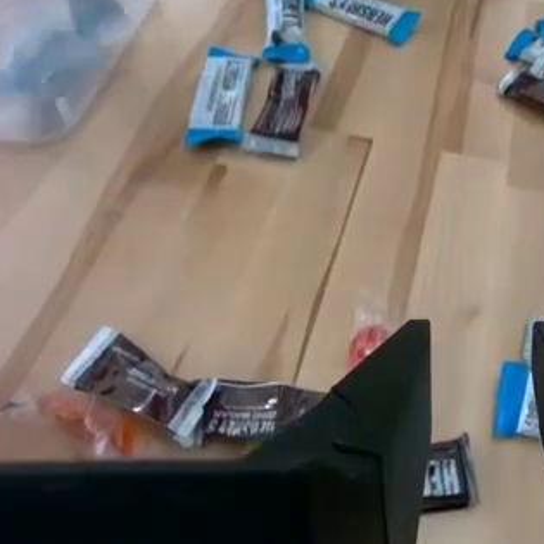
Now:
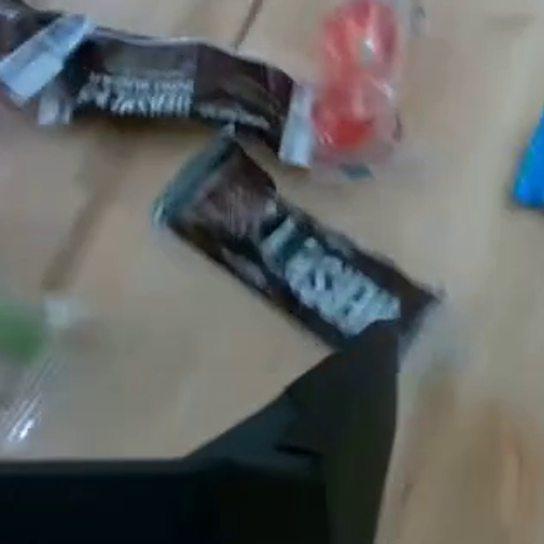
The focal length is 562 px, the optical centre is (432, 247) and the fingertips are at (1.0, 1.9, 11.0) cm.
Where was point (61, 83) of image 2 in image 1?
[200, 422]
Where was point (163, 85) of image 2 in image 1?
[258, 415]
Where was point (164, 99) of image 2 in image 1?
[259, 425]
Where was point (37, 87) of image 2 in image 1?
[191, 428]
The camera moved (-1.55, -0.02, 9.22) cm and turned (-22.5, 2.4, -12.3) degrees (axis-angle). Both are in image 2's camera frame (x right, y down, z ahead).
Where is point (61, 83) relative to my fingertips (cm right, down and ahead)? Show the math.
Same point in image 1: (200, 422)
Lens distortion: small
Corrected for the turn = (200, 422) rotated by (22.5, -2.4, 12.3) degrees = (170, 143)
Parallax in x = 170 - 61 = 109 px
Pixels from centre = 170 - 432 = -262 px
Depth = (focal length * move right - pixels from centre * move ahead) / parallax = (562 * (-1.55) - (-262) * 9.22) / 109 = (-871.1 - (-2415.64)) / 109 = 1544.54 / 109 = 14.2 cm
Right of the camera = (x - centre x) * depth / focal length = (61 - 432) * 14.2 / 562 = -9.4 cm
Down from the camera = (y - centre y) * depth / focal length = (83 - 247) * 14.2 / 562 = -4.1 cm
From the fingertips = (right, down, depth) - fingertips = (-9.4, -4.1, 14.2) - (1.0, 1.9, 11.0) = (-10.4, -6.0, 3.2) cm
Is that point where the fingertips would close? no
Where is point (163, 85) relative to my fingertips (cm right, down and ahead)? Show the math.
Same point in image 1: (258, 415)
Lens distortion: small
Corrected for the turn = (258, 415) rotated by (22.5, -2.4, 12.3) degrees = (228, 149)
Parallax in x = 228 - 163 = 65 px
Pixels from centre = 228 - 432 = -204 px
Depth = (focal length * move right - pixels from centre * move ahead) / parallax = (562 * (-1.55) - (-204) * 9.22) / 65 = (-871.1 - (-1880.88)) / 65 = 1009.78 / 65 = 15.5 cm
Right of the camera = (x - centre x) * depth / focal length = (163 - 432) * 15.5 / 562 = -7.4 cm
Down from the camera = (y - centre y) * depth / focal length = (85 - 247) * 15.5 / 562 = -4.5 cm
From the fingertips = (right, down, depth) - fingertips = (-7.4, -4.5, 15.5) - (1.0, 1.9, 11.0) = (-8.4, -6.4, 4.5) cm
Is that point where the fingertips would close? no
